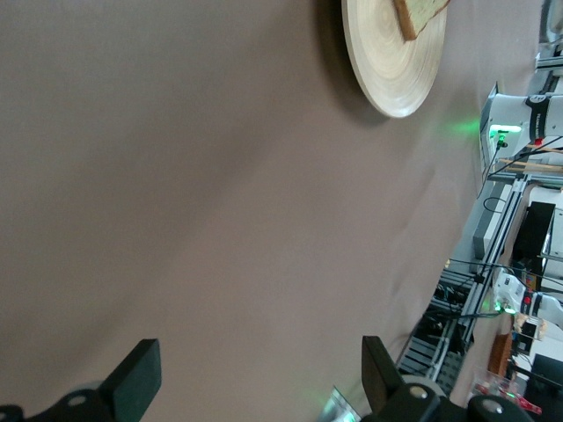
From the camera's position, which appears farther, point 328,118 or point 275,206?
point 328,118

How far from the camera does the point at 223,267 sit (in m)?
0.375

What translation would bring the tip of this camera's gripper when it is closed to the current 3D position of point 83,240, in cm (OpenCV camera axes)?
(-14.8, -4.2, 10.2)

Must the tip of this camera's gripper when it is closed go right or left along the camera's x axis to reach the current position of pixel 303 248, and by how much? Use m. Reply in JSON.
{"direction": "right", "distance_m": 0.036}

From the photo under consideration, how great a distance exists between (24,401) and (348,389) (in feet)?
1.795

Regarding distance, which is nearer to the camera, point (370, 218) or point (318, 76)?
point (318, 76)

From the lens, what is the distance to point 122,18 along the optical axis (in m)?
0.261

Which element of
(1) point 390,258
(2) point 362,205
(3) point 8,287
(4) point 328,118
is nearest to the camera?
(3) point 8,287

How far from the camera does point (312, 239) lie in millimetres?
485

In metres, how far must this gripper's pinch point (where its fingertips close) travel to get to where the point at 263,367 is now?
0.323

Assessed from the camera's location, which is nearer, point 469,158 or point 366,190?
point 366,190

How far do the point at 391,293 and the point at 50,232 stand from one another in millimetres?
638

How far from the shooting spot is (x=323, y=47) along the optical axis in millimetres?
433

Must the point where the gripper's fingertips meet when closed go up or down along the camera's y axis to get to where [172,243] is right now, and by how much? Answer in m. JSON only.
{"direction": "up", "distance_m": 0.035}

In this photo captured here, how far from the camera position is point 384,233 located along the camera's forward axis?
2.128 ft

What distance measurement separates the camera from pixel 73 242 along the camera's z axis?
262mm

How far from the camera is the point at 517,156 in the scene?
101.6 cm

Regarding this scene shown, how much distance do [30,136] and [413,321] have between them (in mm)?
853

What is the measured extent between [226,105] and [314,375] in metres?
0.440

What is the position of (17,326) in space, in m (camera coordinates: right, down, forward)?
(-0.193, 0.081, 0.244)

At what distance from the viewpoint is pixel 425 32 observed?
1.840ft

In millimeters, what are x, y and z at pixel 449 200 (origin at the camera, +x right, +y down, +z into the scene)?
(437, -37, 894)

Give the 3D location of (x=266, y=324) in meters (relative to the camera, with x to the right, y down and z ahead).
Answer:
(-0.023, 0.144, 0.445)

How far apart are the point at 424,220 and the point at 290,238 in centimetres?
46.1

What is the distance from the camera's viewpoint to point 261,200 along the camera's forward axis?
400 millimetres

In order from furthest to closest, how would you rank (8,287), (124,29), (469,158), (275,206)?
(469,158) > (275,206) > (124,29) > (8,287)

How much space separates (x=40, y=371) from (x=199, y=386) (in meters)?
0.167
